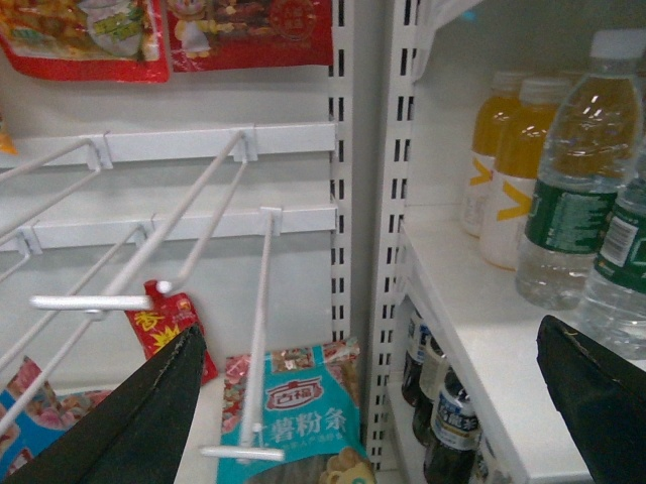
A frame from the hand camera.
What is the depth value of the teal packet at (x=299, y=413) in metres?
0.510
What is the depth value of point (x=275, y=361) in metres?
0.606
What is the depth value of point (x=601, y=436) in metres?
0.081
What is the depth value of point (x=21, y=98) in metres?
0.406
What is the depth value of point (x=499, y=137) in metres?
0.422
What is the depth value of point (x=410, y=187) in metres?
0.518
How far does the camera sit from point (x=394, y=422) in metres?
0.630
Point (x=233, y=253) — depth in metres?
0.530
